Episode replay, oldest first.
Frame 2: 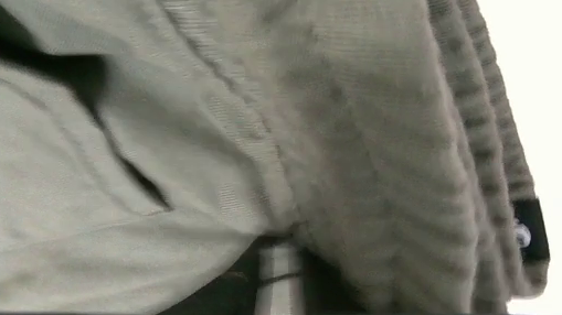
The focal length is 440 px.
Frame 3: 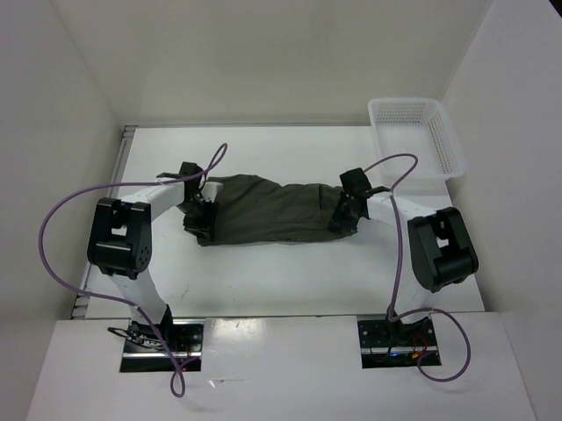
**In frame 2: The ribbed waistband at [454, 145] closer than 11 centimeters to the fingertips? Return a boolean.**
True

